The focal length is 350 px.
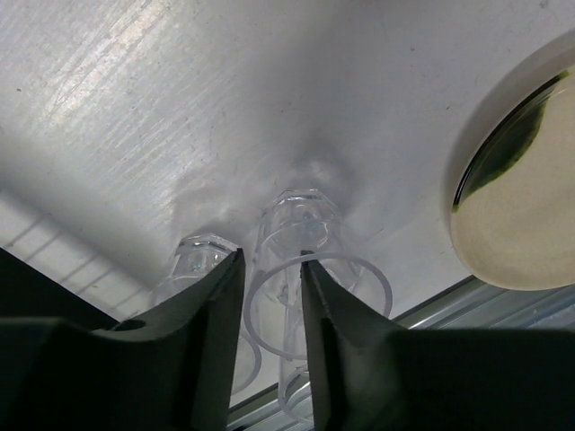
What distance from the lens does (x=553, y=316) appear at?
0.906ft

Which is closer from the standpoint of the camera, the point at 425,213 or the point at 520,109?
the point at 520,109

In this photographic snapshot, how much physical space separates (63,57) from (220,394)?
156 mm

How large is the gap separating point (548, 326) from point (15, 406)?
352 mm

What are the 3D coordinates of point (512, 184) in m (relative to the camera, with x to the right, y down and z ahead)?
(0.133, -0.020, 0.204)

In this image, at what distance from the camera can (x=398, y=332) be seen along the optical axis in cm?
3.3

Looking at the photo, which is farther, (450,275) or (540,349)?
(450,275)

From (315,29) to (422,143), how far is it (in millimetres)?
82

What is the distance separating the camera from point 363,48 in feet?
0.531

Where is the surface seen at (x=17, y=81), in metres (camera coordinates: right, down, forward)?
(-0.122, -0.062, 0.158)

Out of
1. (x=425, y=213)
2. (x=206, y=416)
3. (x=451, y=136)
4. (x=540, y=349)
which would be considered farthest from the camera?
(x=425, y=213)

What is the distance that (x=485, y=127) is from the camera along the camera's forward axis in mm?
187

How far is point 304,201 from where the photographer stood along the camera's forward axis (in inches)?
7.75

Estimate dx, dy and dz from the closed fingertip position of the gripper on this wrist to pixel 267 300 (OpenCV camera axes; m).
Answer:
(-0.007, 0.038, 0.090)

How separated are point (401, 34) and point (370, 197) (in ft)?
0.282

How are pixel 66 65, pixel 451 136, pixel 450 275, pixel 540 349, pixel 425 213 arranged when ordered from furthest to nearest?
1. pixel 450 275
2. pixel 425 213
3. pixel 451 136
4. pixel 66 65
5. pixel 540 349

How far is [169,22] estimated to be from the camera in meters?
0.150

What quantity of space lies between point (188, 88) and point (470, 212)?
171 millimetres

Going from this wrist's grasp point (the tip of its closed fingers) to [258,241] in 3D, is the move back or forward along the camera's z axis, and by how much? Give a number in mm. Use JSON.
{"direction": "forward", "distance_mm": 59}

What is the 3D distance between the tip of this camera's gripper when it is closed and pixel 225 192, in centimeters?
6.3

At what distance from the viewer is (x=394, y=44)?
16.2 centimetres

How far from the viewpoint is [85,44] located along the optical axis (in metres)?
0.152

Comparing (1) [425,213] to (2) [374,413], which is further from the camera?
(1) [425,213]

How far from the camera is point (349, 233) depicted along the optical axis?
0.716 ft

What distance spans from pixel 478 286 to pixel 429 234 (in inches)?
2.67

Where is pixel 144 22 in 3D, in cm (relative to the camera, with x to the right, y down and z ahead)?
(-6.1, -8.4, 14.9)

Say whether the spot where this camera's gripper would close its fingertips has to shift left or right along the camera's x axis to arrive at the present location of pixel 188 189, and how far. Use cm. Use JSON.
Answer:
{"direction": "left", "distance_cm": 4.8}
